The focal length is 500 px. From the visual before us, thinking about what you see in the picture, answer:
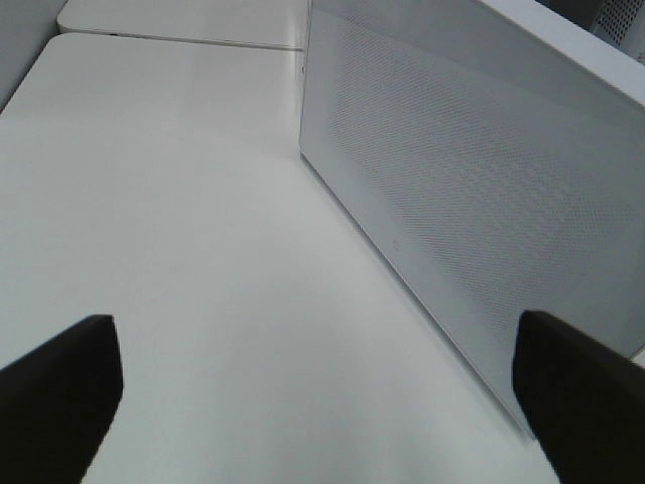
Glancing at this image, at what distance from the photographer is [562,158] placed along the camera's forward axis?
25.2cm

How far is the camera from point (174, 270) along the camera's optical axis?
1.390 feet

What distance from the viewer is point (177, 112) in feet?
1.867

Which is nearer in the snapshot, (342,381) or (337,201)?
(342,381)

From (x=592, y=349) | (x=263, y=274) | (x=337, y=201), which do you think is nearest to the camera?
(x=592, y=349)

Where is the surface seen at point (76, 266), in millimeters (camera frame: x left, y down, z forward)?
(204, 39, 419)

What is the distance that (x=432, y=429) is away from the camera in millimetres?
352

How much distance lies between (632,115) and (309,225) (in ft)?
0.979

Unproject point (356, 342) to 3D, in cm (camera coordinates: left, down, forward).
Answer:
(-2.8, 9.6, 39.3)

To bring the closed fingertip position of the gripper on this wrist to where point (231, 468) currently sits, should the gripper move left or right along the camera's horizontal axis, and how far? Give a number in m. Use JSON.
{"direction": "left", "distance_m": 0.058}

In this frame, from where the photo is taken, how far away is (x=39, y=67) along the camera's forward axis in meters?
0.606

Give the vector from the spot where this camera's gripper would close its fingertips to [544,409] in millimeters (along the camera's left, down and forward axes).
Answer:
(-49, 9, -12)

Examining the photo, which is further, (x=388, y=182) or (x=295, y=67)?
(x=295, y=67)

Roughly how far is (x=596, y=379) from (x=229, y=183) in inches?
17.26

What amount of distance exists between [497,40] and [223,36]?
20.00 inches

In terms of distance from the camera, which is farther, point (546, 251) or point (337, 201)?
point (337, 201)

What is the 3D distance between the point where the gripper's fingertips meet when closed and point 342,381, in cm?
26.5

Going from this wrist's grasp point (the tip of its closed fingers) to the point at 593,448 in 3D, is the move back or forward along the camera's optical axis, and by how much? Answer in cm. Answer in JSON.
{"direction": "back", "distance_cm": 2.8}

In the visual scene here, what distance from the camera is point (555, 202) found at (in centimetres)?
26.4

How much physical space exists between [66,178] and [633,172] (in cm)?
46.7

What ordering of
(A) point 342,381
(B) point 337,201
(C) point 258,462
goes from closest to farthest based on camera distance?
(C) point 258,462
(A) point 342,381
(B) point 337,201

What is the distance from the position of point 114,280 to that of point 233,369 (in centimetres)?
12.9

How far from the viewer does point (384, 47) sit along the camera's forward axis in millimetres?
349

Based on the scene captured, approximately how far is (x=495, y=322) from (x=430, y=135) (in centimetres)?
13.4

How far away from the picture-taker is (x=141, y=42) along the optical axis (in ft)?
2.167

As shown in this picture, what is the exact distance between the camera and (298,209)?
484mm

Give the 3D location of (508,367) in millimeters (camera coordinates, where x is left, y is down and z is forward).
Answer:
(-128, 101, 343)
